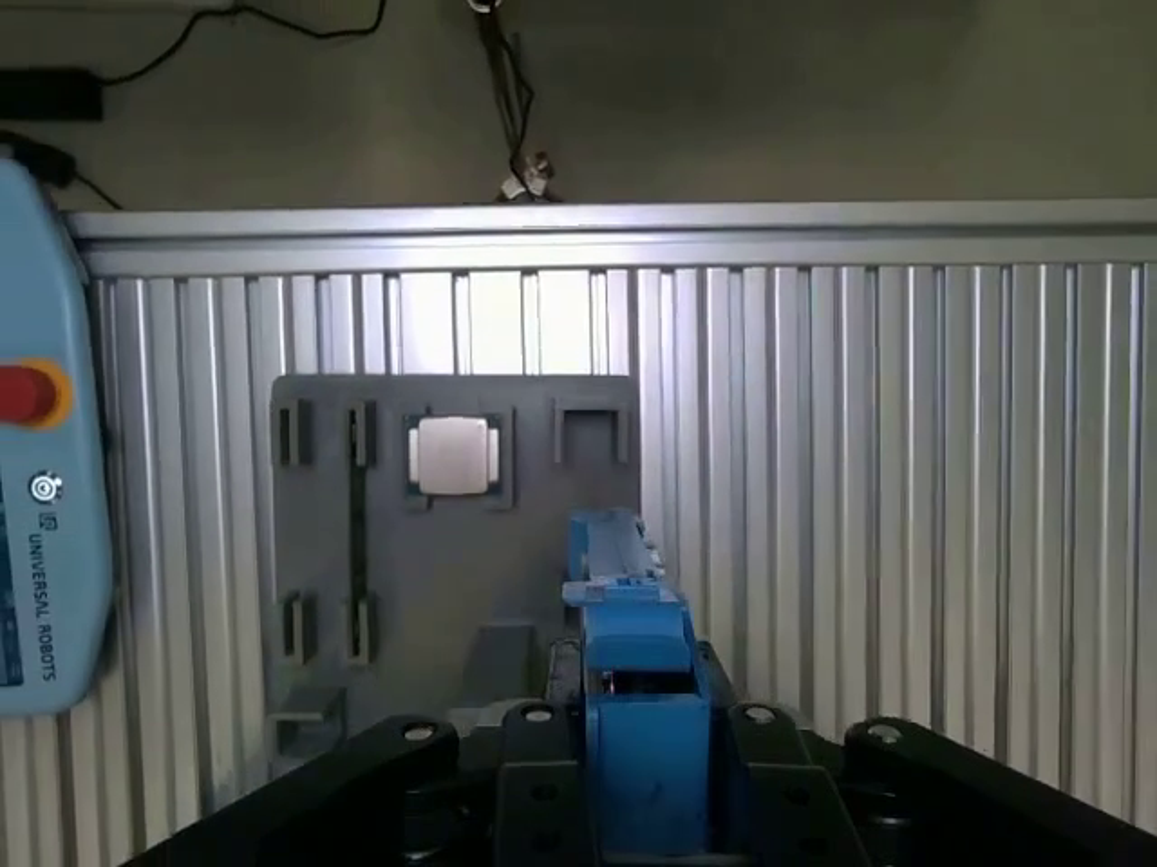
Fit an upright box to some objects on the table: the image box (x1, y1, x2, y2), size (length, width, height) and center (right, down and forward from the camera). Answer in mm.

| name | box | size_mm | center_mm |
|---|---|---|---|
| gray plastic board | [264, 376, 640, 760] | [209, 203, 31] | [-71, 69, 394] |

